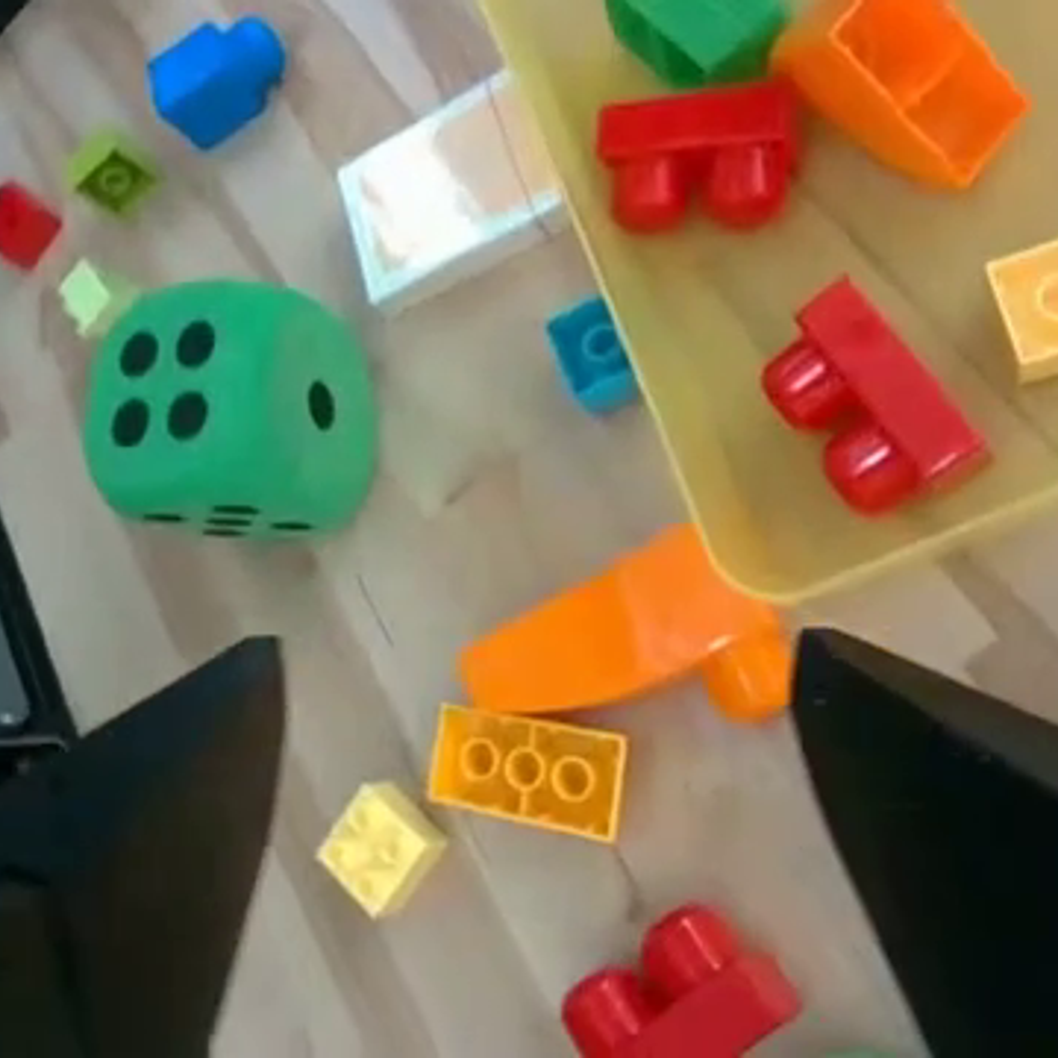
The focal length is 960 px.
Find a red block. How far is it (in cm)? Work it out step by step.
Pixel: (703, 142)
Endpoints: (616, 175), (799, 147)
Apparent size = sqrt((799 - 616)**2 + (175 - 147)**2) = 185 px
Actual size ~ 5.8 cm
Depth = focal length * actual size / apparent size = 960 * 5.8 / 185 = 30.1 cm
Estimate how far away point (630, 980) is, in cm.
27.6
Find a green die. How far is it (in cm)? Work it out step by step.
Pixel: (227, 430)
Endpoints: (89, 408), (374, 408)
Apparent size = 374 - 89 = 285 px
Actual size ~ 10.1 cm
Depth = focal length * actual size / apparent size = 960 * 10.1 / 285 = 34.0 cm
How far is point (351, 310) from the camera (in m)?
0.40
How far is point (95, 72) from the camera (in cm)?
50.6
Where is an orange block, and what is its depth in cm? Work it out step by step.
Pixel: (653, 621)
Endpoints: (519, 618), (781, 624)
Apparent size = sqrt((781 - 519)**2 + (624 - 618)**2) = 262 px
Actual size ~ 7.8 cm
Depth = focal length * actual size / apparent size = 960 * 7.8 / 262 = 28.6 cm
